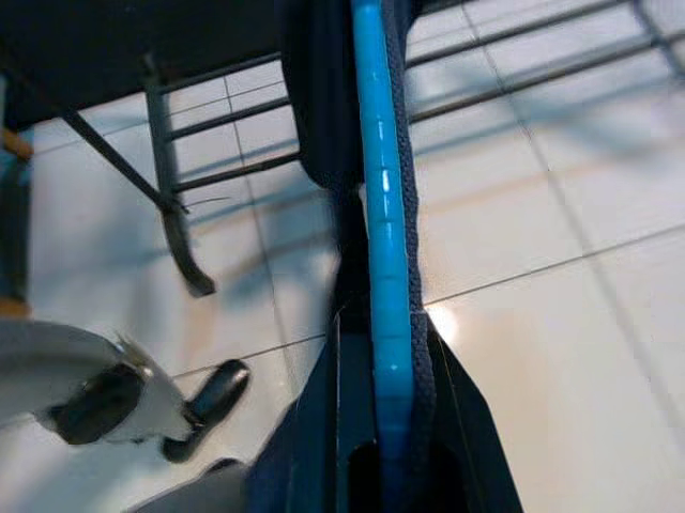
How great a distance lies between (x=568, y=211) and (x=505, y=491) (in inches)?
31.33

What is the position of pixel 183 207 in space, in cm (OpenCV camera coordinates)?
(-29.6, -7.8, 80.3)

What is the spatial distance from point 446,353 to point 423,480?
0.022m

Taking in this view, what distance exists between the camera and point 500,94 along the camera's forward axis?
855 millimetres

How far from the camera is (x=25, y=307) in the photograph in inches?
32.52

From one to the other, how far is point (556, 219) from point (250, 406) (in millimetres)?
609

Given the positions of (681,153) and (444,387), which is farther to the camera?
(681,153)

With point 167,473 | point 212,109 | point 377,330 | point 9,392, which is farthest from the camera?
point 212,109

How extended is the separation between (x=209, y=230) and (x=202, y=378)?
0.912ft

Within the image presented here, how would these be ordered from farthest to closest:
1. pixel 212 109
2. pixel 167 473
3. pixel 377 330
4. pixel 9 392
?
1. pixel 212 109
2. pixel 167 473
3. pixel 9 392
4. pixel 377 330

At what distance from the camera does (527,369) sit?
671mm

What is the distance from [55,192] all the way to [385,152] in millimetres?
1026

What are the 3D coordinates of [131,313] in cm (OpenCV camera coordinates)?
(-38.5, 11.7, 78.4)

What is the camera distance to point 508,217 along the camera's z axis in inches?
30.18

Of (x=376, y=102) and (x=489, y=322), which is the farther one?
(x=489, y=322)

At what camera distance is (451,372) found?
2.98 inches

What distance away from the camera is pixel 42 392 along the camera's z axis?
364 millimetres

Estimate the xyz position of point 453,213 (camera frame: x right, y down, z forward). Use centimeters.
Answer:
(20.1, -6.6, 78.5)

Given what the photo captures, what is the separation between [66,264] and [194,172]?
0.304m

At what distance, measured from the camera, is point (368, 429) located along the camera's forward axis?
65 millimetres

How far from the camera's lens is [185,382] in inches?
28.43

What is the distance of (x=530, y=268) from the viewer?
72.9cm
